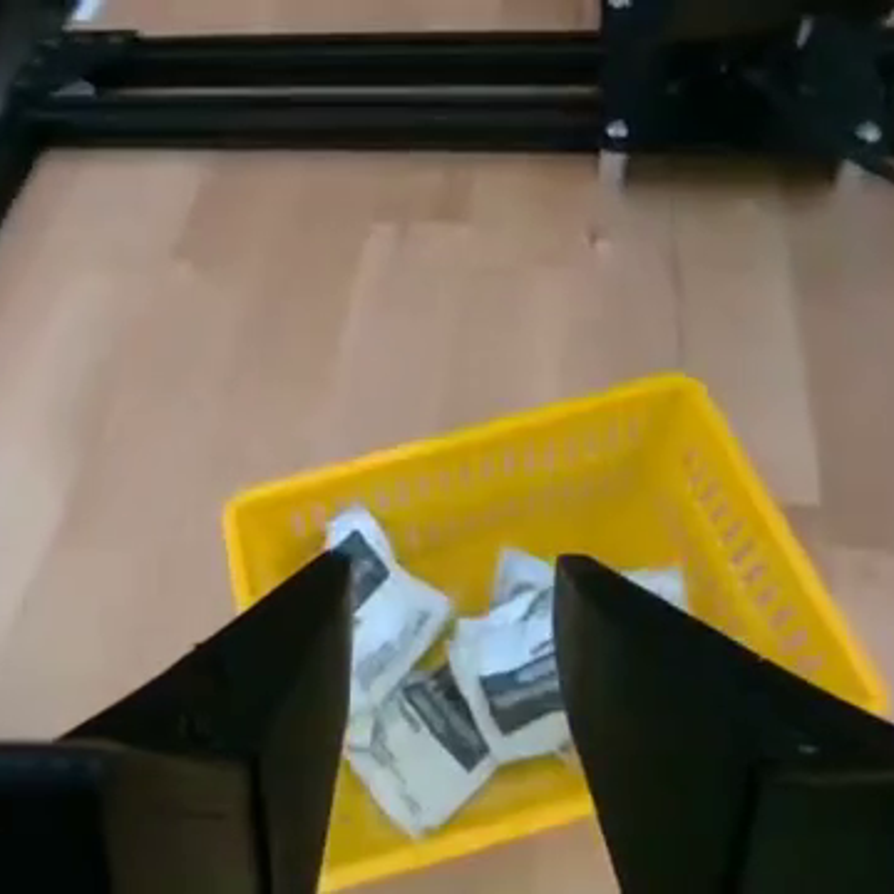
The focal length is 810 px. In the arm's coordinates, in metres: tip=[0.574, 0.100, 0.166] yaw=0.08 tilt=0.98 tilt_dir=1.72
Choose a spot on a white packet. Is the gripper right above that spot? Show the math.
White packet: pixel (423, 761)
Going straight down, the gripper lands at: (474, 833)
Error right in the picture ≈ -0.014 m
Error up in the picture ≈ 0.021 m
Picture right, in the arm's axes = (cos(yaw), sin(yaw)) = (cos(0.08), sin(0.08)) = (0.997, 0.080)
Picture up, in the arm's axes = (-sin(yaw), cos(yaw)) = (-0.080, 0.997)
Move = error right × picture right + error up × picture up = -0.014 × (0.997, 0.080) + 0.021 × (-0.080, 0.997) = (-0.016, 0.020) m
Goal = tip + move = (0.574, 0.100) + (-0.016, 0.020) = (0.558, 0.120) m
Distance to move = √((-0.016)² + 0.020²) = 0.026 m
Lined up (within 0.02 m)? 0.026 ≥ 0.02, so no
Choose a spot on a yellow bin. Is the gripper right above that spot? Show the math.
Yellow bin: pixel (609, 475)
Going straight down, the gripper lands at: (474, 833)
Error right in the picture ≈ 0.054 m
Error up in the picture ≈ 0.107 m
Picture right, in the arm's axes = (cos(yaw), sin(yaw)) = (cos(0.08), sin(0.08)) = (0.997, 0.080)
Picture up, in the arm's axes = (-sin(yaw), cos(yaw)) = (-0.080, 0.997)
Move = error right × picture right + error up × picture up = 0.054 × (0.997, 0.080) + 0.107 × (-0.080, 0.997) = (0.045, 0.111) m
Goal = tip + move = (0.574, 0.100) + (0.045, 0.111) = (0.619, 0.211) m
Distance to move = √(0.045² + 0.111²) = 0.120 m
Lined up (within 0.02 m)? 0.120 ≥ 0.02, so no
